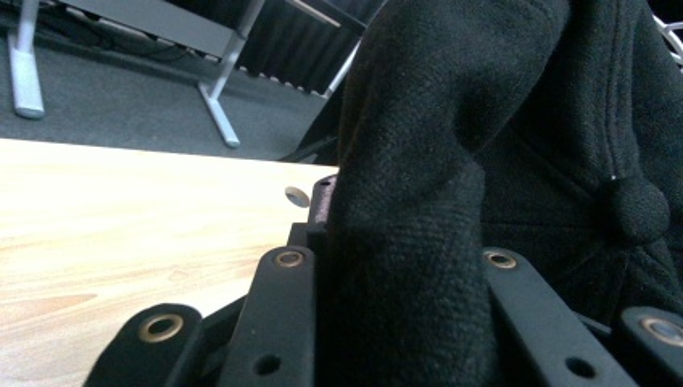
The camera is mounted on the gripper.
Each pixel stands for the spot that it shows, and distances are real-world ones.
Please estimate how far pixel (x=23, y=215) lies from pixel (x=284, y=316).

It comes to 0.370 metres.

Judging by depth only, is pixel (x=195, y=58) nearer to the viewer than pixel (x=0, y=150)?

No

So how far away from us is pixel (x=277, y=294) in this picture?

The camera is 0.069 metres from pixel (x=277, y=294).

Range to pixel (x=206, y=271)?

Estimated at 0.380 metres.

